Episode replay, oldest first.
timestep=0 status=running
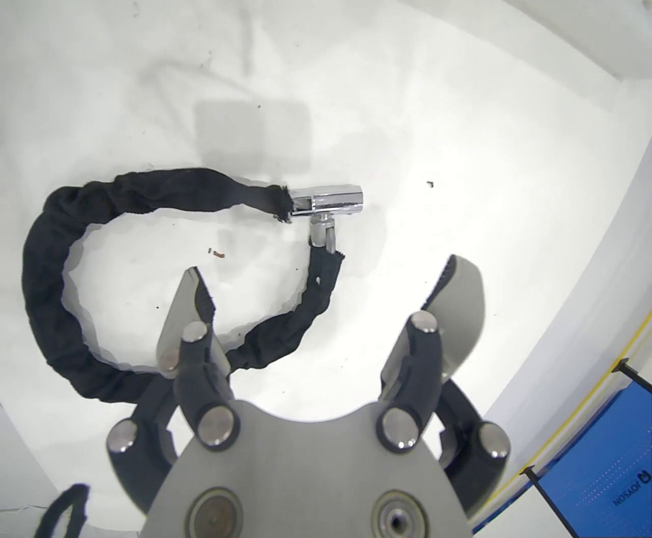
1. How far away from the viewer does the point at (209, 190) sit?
5.4 inches
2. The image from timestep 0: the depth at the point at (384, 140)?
6.3 inches
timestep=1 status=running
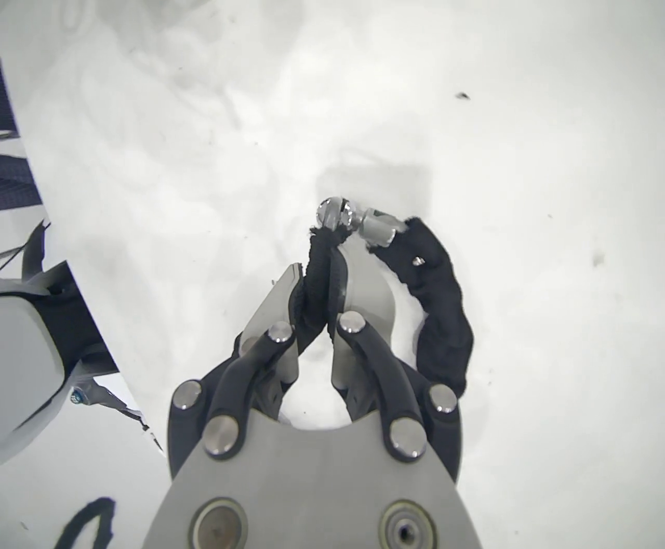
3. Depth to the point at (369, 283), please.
3.5 inches
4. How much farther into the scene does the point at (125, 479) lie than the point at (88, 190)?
43.0 inches
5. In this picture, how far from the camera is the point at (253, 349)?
3.1 inches
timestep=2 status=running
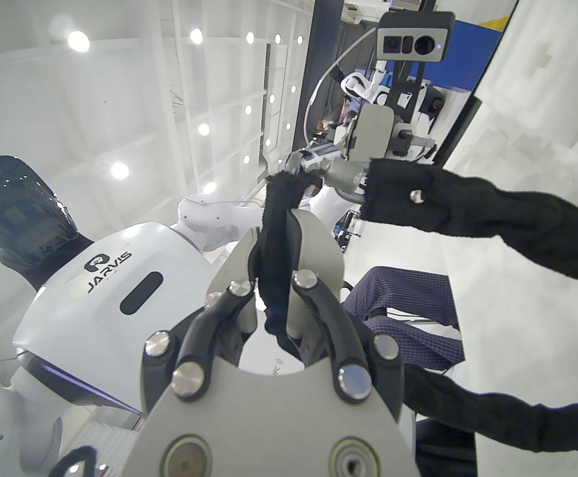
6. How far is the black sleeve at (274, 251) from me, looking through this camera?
4.6 inches
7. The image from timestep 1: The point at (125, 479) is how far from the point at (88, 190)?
73.9 inches
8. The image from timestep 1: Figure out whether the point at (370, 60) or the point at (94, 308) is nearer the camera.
the point at (370, 60)
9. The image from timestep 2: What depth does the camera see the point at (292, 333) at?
3.9 inches
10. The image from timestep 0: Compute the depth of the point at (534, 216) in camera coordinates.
8.1 inches
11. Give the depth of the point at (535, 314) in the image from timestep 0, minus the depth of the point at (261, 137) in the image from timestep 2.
-258.4 inches
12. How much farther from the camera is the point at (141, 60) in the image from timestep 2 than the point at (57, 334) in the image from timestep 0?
113.6 inches
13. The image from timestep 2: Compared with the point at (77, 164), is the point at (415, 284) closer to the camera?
yes
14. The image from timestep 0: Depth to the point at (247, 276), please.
7.5 inches
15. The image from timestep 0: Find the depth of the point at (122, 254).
6.6 inches
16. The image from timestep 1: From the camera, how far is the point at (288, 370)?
3.4 inches
